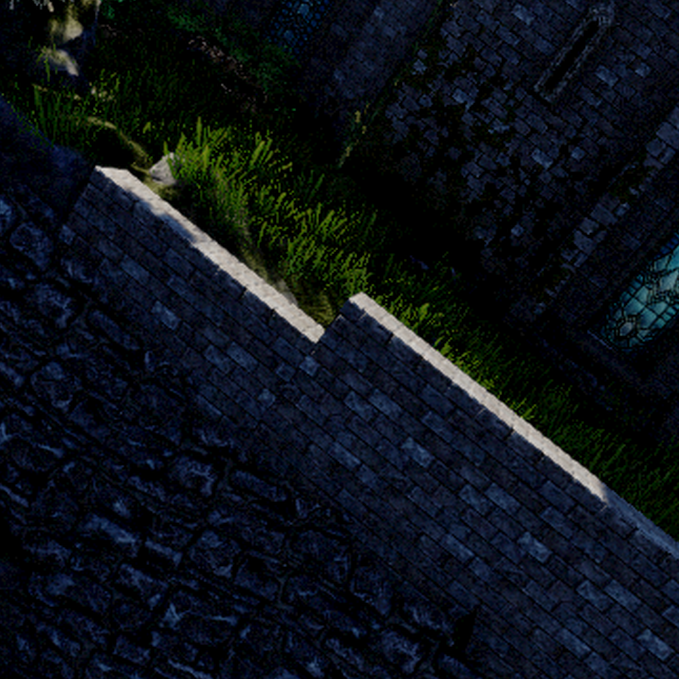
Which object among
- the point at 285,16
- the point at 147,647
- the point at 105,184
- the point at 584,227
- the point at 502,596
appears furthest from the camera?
the point at 285,16

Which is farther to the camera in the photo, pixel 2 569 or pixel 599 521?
pixel 2 569

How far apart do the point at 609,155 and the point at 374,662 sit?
7.84 m

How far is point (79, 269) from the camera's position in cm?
694

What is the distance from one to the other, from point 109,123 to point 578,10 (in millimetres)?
7039

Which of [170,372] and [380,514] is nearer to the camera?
[380,514]

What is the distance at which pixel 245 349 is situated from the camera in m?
6.58

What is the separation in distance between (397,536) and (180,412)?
8.93ft

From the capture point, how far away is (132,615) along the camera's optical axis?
712 centimetres

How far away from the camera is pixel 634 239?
29.7 ft

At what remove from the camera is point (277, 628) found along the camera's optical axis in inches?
270

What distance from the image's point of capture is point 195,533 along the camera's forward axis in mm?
7010

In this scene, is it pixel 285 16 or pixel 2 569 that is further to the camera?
pixel 285 16

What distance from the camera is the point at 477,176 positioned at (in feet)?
32.2

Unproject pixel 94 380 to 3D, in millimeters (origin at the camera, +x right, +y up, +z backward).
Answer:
(-2665, -449, -7070)

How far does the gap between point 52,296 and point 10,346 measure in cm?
78

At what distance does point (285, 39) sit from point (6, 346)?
9.44m

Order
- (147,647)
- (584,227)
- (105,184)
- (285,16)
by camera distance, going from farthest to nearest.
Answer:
(285,16)
(584,227)
(147,647)
(105,184)

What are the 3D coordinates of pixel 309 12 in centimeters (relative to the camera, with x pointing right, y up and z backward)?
(-59, 705, -1317)

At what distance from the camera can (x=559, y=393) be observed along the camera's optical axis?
9.00 m

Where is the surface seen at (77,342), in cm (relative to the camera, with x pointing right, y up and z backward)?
(-283, -3, -703)

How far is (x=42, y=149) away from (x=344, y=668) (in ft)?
21.8

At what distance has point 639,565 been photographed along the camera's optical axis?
5.69 metres
